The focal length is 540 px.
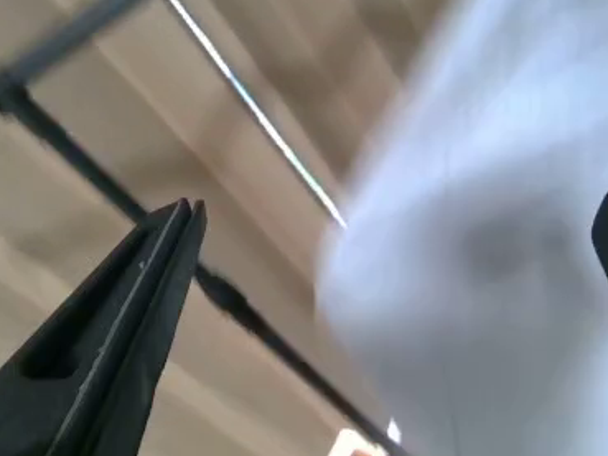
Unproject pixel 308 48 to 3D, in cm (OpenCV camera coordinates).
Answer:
(0.7, -23.0, 69.5)

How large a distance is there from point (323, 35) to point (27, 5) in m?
0.332

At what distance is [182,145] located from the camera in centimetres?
73.5

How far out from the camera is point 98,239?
78.8 cm

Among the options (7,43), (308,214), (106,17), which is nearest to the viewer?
(106,17)

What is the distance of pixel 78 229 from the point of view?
76.8cm

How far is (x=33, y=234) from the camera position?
76.7cm

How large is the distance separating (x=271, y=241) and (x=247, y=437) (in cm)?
49.9

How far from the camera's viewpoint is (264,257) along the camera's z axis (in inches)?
34.28

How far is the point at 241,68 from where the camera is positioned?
0.691 m

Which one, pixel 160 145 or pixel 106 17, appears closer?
pixel 106 17

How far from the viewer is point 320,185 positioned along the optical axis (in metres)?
0.819

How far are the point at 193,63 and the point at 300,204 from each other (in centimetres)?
25.7

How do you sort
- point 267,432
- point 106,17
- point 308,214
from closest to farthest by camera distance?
1. point 106,17
2. point 308,214
3. point 267,432

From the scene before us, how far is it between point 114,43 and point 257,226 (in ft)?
1.040

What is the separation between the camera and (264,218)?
2.706 ft

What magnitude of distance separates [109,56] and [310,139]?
270 millimetres

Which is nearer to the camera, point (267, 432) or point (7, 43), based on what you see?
point (7, 43)

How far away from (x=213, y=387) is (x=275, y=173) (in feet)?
1.503

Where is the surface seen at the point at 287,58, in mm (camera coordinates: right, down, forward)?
(-20, -217, 696)

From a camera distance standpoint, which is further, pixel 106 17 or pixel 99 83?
pixel 99 83

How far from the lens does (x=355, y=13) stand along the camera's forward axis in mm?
686

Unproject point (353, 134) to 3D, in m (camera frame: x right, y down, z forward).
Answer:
(0.072, -0.136, 0.777)
